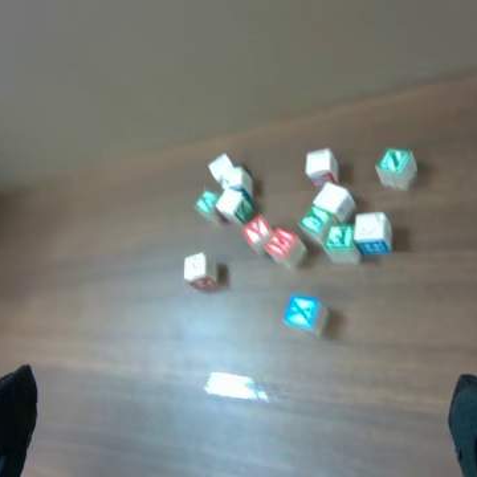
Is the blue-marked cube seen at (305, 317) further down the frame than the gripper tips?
no
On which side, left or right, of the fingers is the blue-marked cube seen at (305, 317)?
right
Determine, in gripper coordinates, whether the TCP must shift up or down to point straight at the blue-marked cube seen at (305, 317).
down
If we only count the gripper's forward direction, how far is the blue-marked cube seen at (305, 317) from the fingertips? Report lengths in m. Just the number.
0.278
